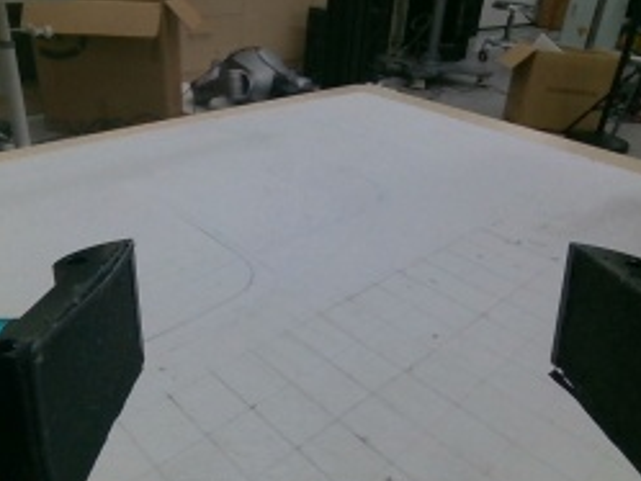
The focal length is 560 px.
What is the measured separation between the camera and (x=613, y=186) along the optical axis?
16.72 inches

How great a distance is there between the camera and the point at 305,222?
330 millimetres

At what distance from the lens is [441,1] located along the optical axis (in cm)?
369.8

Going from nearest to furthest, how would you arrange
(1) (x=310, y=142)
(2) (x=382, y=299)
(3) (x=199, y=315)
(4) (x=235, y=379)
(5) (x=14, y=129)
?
1. (4) (x=235, y=379)
2. (3) (x=199, y=315)
3. (2) (x=382, y=299)
4. (1) (x=310, y=142)
5. (5) (x=14, y=129)

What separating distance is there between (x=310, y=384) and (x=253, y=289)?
68 millimetres

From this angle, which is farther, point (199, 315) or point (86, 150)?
point (86, 150)

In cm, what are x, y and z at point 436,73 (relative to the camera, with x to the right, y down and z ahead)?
(72.9, -106.1, 359.6)

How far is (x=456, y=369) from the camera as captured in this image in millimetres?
228

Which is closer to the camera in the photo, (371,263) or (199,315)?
(199,315)

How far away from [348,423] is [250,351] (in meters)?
0.051

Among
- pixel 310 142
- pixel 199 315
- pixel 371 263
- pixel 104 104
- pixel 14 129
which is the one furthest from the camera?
pixel 104 104

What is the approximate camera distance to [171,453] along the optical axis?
17.8 cm

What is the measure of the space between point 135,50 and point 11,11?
17.00 inches

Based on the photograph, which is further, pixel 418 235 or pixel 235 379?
pixel 418 235

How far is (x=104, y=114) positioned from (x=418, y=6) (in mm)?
2471

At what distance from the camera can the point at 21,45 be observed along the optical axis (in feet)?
6.920

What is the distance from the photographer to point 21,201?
1.066 ft

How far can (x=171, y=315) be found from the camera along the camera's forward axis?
24.2 cm

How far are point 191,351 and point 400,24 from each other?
394.4 centimetres

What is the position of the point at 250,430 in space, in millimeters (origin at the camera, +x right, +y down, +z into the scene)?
(-24, 65, 190)

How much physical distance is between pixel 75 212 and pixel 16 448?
27.9 cm

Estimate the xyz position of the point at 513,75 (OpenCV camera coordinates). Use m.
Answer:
(0.940, -0.805, 2.784)

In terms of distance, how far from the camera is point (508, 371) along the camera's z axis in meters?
0.229
